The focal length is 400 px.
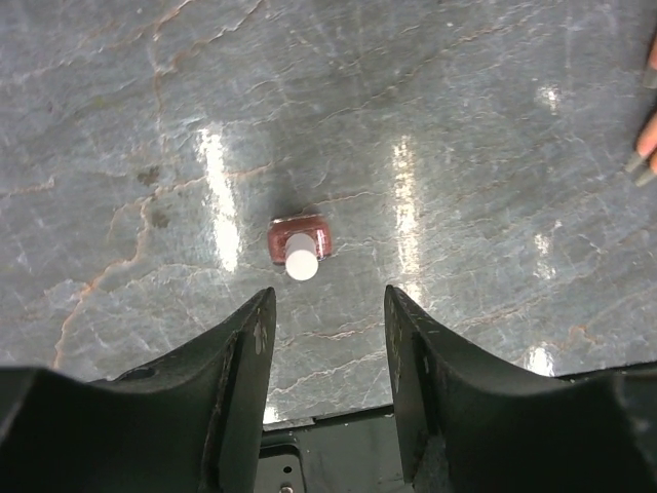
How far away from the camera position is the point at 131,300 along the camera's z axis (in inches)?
9.93

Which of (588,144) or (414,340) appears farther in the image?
(588,144)

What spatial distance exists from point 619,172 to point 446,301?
14.4 cm

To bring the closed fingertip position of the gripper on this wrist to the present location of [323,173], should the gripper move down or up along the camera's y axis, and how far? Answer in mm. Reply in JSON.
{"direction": "up", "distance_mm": 64}

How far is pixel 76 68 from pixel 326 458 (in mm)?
302

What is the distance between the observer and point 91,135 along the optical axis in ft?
0.729

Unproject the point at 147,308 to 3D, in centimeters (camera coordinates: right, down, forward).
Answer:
(-11.9, 3.9, 25.5)

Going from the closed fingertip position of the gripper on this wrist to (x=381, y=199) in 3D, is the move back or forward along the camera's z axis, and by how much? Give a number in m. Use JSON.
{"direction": "forward", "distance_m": 0.103}

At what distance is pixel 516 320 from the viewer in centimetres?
29.1

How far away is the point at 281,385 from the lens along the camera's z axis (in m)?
0.283

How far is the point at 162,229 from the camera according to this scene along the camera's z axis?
9.52 inches

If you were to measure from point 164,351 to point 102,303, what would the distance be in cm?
5.0

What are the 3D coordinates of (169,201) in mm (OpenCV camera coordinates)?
(-97, -27, 238)

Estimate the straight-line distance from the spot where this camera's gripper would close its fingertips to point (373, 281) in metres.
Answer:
0.122

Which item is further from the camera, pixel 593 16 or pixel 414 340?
pixel 593 16

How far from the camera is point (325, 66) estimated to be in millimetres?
226

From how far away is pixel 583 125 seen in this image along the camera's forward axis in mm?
254

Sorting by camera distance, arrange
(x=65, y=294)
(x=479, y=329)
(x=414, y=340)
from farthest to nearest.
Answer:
(x=479, y=329)
(x=65, y=294)
(x=414, y=340)

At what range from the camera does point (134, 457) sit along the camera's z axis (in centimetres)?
5.4

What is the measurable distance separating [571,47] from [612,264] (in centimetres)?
15.2

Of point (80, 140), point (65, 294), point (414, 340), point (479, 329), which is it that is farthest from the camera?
point (479, 329)

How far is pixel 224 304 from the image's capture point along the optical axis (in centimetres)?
26.0

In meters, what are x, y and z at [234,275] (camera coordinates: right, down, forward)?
(-0.063, 0.018, 0.256)

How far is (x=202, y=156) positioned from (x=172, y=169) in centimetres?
1.9

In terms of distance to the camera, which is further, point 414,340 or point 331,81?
point 331,81

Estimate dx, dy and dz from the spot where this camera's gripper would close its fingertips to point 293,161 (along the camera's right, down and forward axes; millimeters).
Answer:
(-23, -70, 90)

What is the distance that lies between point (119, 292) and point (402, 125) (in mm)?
202
